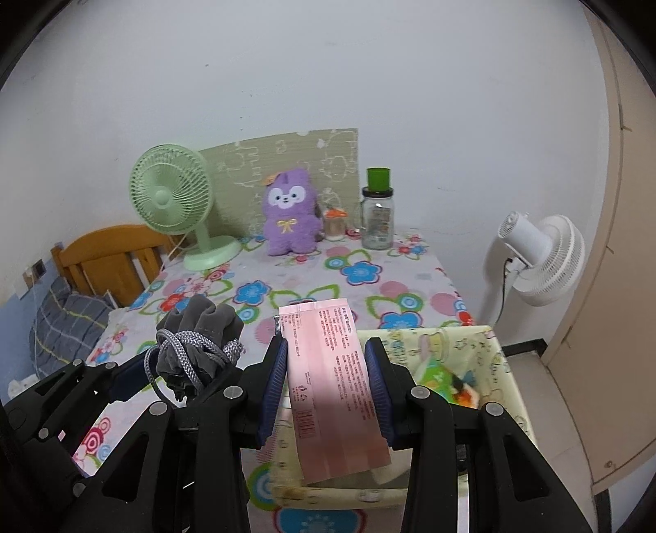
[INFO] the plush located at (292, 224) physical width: 12.7 centimetres.
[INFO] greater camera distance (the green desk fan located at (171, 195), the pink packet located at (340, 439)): The green desk fan.
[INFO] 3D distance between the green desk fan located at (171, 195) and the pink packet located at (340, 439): 52.8 centimetres.
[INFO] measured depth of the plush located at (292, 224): 56.9 centimetres.
